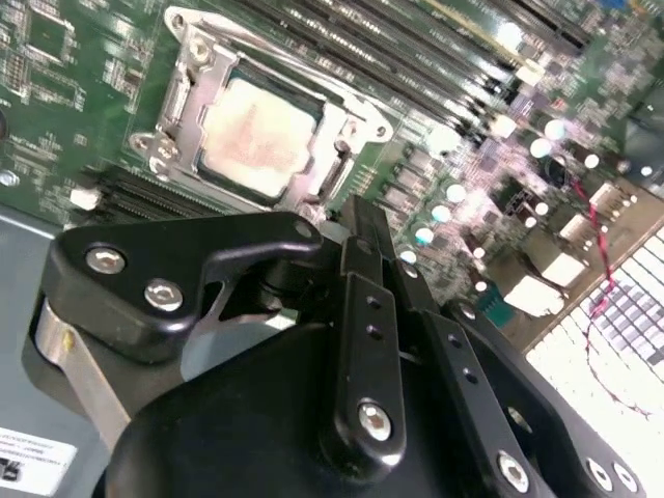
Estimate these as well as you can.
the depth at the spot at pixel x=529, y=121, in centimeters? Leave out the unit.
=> 18.2
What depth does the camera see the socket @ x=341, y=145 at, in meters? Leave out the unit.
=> 0.186
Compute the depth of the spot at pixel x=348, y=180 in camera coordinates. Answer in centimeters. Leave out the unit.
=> 19.7
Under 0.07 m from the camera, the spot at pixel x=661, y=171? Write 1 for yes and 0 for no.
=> 0
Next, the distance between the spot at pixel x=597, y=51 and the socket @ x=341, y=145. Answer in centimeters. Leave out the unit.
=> 11.2
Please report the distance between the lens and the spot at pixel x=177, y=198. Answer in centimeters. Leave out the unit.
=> 20.0
